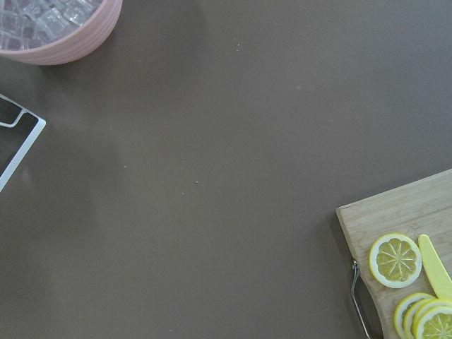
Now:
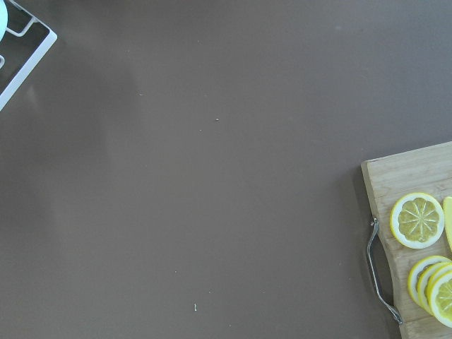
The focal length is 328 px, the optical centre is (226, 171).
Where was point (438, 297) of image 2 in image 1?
[424, 335]
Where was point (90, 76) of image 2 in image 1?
[78, 155]
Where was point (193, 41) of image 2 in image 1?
[168, 113]
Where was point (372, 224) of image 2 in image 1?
[353, 267]
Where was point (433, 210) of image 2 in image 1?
[410, 249]
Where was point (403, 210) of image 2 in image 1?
[380, 251]
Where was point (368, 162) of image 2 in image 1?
[341, 208]
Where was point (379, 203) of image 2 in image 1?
[357, 247]
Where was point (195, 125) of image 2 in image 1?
[178, 189]
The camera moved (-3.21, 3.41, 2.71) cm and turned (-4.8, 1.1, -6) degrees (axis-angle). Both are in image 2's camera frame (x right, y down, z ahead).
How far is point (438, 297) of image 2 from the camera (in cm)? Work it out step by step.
In image 1: (424, 335)
Lens distortion: small
Without the rotation = (424, 335) rotated by (4.8, -1.1, 6) degrees = (392, 319)
Disparity in x = 392 - 438 = -46 px
Pixels from centre = 392 - 226 = 166 px
Depth = (focal length * move right - pixels from centre * move ahead) / disparity = (328 * (-3.21) - 166 * 2.71) / (-46) = (-1052.88 - 449.86) / (-46) = -1502.74 / (-46) = 32.7 cm
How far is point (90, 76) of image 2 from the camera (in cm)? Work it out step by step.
In image 1: (78, 155)
Lens distortion: small
Without the rotation = (78, 155) rotated by (4.8, -1.1, 6) degrees = (73, 111)
Disparity in y = 111 - 76 = 35 px
Pixels from centre = 111 - 171 = -60 px
Depth = (focal length * move down - pixels from centre * move ahead) / disparity = (328 * 3.41 - (-60) * 2.71) / 35 = (1118.48 - (-162.6)) / 35 = 1281.08 / 35 = 36.6 cm
